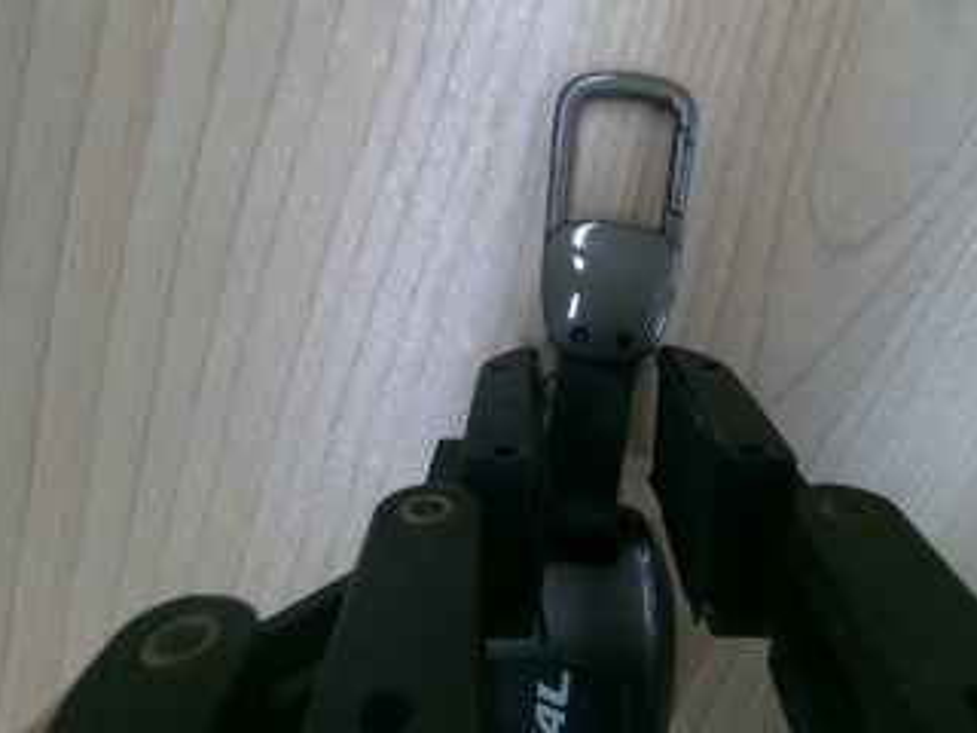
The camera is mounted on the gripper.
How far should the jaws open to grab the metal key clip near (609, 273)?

A gripper closing on the metal key clip near (609, 273) needs an opening of about 2.1 centimetres.

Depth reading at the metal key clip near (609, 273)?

The metal key clip near (609, 273) is at a depth of 8.6 centimetres.

